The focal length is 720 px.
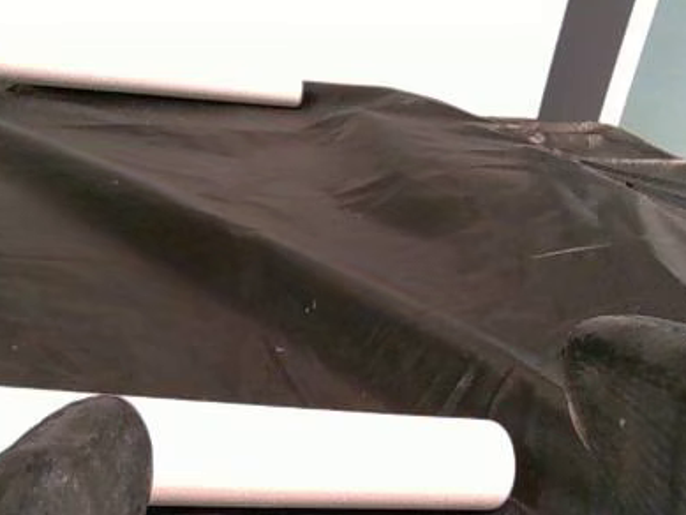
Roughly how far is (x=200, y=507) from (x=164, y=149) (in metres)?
0.357

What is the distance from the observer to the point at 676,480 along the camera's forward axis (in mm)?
77

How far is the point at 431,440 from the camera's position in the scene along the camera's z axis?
0.202 meters

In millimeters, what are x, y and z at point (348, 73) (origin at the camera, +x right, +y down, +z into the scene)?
(4, -193, 771)

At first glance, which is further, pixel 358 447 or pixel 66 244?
pixel 66 244

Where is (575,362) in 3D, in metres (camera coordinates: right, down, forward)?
(0.032, 0.015, 0.100)

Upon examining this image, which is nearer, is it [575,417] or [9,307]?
[575,417]

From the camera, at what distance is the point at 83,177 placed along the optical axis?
1.284 ft

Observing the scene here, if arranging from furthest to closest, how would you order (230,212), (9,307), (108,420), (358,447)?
(230,212) → (9,307) → (358,447) → (108,420)

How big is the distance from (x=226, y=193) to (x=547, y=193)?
188mm

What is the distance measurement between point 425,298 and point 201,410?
0.486 feet

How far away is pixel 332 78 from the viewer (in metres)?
0.766

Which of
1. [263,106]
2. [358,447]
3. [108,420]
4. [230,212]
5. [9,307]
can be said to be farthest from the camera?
[263,106]

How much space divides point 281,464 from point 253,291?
4.82 inches

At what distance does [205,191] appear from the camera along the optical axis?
419 mm

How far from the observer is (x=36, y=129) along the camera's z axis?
51.0 centimetres

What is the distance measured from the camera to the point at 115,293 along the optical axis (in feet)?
0.940

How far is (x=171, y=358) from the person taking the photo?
25.3cm

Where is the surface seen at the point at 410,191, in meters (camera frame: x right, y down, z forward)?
(0.041, -0.041, 0.458)

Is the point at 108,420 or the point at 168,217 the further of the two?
the point at 168,217

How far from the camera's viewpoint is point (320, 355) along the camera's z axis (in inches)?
10.38

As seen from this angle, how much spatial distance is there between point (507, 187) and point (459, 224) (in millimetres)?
52

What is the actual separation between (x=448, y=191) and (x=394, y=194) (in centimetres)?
3.5
